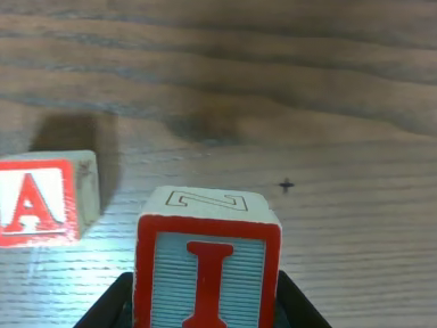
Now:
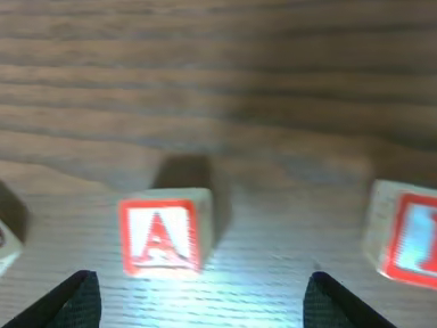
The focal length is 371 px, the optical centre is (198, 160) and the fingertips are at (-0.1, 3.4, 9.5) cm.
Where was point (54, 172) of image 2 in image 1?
out of view
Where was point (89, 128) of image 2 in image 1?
out of view
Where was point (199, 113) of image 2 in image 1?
[85, 68]
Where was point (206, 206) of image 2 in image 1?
[89, 168]
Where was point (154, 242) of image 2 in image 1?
[25, 207]
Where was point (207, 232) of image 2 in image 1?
[91, 197]
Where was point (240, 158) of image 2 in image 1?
[130, 118]
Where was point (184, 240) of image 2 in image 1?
[60, 204]
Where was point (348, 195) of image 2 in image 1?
[239, 155]
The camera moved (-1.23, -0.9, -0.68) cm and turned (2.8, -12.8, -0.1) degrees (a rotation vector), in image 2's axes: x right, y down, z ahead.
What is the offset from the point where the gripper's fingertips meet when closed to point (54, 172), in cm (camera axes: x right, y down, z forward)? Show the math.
Same point in image 1: out of view, so can't triangulate
Depth by eye ≈ 18.2 cm
Right of the camera = (x - centre x) * depth / focal length = (54 - 198) * 18.2 / 371 = -7.1 cm
Down from the camera = (y - centre y) * depth / focal length = (172 - 160) * 18.2 / 371 = 0.6 cm
Offset = (right, down, depth) - fingertips = (-7.1, 0.6, 18.2) - (-0.1, 3.4, 9.5) = (-7.0, -2.8, 8.7) cm
If I closed now, would that point be between the fingertips? no
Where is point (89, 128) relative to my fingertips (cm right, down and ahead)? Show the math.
Same point in image 1: out of view, so can't triangulate
Depth by eye ≈ 17.6 cm
Right of the camera = (x - centre x) * depth / focal length = (89 - 198) * 17.6 / 371 = -5.2 cm
Down from the camera = (y - centre y) * depth / focal length = (128 - 160) * 17.6 / 371 = -1.5 cm
Offset = (right, down, depth) - fingertips = (-5.2, -1.5, 17.6) - (-0.1, 3.4, 9.5) = (-5.1, -4.9, 8.1) cm
If I closed now, would that point be between the fingertips? no
